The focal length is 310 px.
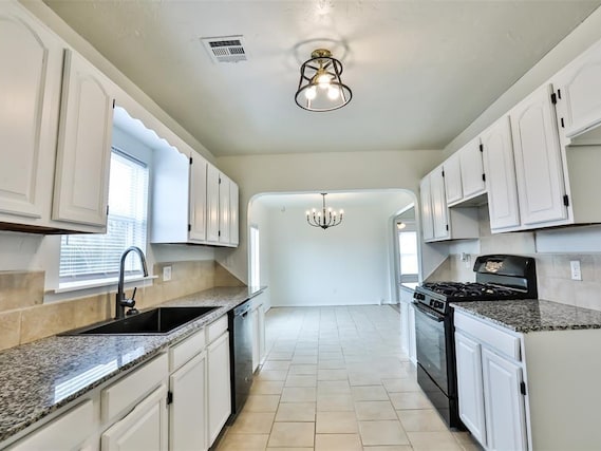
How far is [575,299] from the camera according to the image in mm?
1945

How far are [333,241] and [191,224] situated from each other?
560 centimetres

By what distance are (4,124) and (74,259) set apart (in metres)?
0.96

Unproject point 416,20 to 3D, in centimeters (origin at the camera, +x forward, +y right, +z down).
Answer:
(178, 68, -119)

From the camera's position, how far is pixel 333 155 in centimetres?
404

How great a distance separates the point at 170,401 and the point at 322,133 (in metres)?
2.78

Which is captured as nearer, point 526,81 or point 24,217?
point 24,217

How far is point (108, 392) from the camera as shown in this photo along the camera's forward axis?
1118mm

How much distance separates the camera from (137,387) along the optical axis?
1.31 metres

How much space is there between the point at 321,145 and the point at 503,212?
2172 mm

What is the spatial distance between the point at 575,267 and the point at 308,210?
6030 millimetres

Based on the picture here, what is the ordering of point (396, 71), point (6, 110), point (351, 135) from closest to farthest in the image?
point (6, 110)
point (396, 71)
point (351, 135)

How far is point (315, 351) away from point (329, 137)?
2794 mm

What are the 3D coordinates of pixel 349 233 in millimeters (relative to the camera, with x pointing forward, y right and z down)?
(7979, 1265, 217)

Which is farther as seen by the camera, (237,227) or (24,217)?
(237,227)

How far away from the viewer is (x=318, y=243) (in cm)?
802

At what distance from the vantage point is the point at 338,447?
2120mm

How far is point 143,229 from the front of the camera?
262 cm

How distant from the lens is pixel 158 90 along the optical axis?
2.51 m

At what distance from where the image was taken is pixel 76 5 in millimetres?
1676

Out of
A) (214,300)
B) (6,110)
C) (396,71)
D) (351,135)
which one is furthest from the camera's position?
(351,135)

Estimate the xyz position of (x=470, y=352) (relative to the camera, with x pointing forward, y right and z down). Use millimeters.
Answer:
(2022, 1133, 843)

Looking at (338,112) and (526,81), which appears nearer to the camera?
(526,81)
